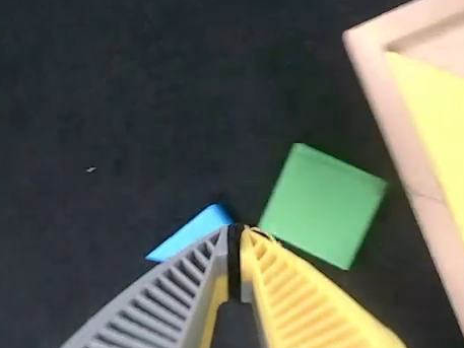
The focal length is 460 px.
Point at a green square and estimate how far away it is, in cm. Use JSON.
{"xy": [321, 205], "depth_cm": 16.5}
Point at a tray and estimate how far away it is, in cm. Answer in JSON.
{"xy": [380, 99], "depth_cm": 16.4}
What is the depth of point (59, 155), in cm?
19.0
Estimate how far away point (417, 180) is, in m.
0.162
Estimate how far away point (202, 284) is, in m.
0.105
